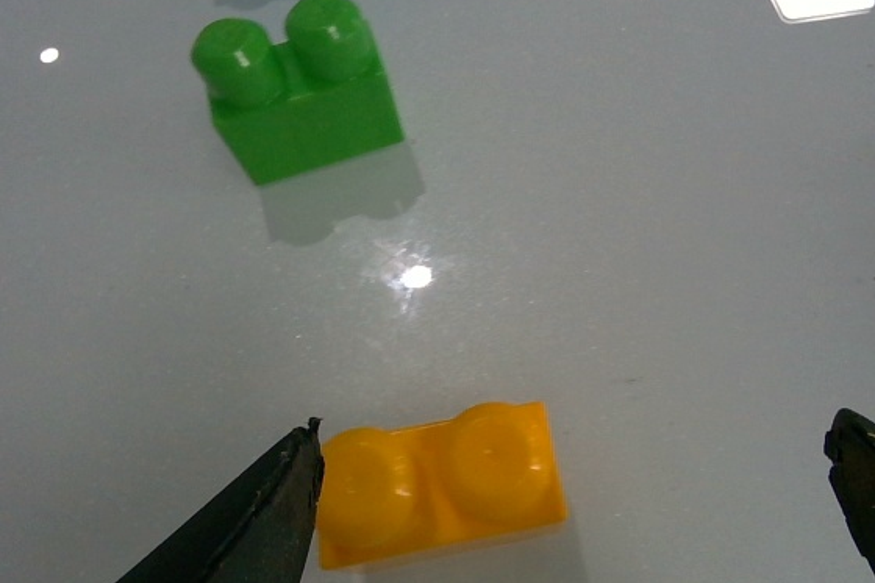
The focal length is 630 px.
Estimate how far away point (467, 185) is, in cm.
25.0
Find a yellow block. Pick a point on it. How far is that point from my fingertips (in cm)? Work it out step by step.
Where the fingertips would meet: at (555, 417), depth ≈ 10.2 cm
Yellow block: at (441, 485), depth ≈ 14.8 cm
Ahead = object depth - fingertip depth = 14.8 - 10.2 = 4.6 cm
Right of the fingertips ≈ -2.3 cm
Down from the fingertips ≈ 2.6 cm
Total distance = √(ahead² + right² + down²) = √(4.6² + (-2.3)² + 2.6²) = 5.8 cm
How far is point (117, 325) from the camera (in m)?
0.228
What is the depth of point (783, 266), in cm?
23.0
